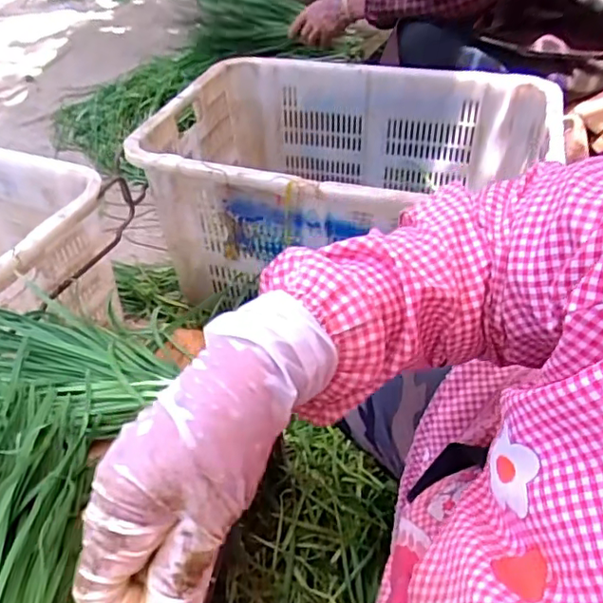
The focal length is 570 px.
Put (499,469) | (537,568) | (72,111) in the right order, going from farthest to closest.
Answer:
(72,111), (499,469), (537,568)

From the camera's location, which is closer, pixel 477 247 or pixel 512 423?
pixel 512 423

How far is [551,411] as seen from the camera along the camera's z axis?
257mm

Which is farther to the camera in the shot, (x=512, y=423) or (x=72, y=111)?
(x=72, y=111)

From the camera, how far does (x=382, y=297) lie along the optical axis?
29.9 centimetres

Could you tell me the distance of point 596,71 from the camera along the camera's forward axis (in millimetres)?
1084

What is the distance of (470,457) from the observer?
17.12 inches

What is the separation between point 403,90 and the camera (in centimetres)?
106.6

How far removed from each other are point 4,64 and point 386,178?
5.051 feet

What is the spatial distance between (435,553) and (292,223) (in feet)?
1.995

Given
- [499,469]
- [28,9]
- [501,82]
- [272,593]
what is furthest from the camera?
[28,9]

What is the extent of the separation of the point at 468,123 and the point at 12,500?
38.34 inches

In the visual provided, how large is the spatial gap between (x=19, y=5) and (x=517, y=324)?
2611 mm

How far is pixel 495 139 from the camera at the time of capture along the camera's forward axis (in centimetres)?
107.6

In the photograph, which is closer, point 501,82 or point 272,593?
point 272,593

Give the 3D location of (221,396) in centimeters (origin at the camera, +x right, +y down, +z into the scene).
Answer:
(-3.4, 4.0, 24.3)

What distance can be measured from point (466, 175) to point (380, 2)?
365 mm

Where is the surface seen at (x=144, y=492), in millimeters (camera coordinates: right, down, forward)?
(-63, 77, 229)

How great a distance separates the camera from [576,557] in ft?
0.808

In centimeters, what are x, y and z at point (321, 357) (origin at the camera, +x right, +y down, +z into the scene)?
(0.9, 2.6, 27.0)

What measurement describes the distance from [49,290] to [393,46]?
0.778 metres

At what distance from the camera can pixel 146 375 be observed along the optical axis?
1.838ft

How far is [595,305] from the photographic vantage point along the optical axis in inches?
9.64
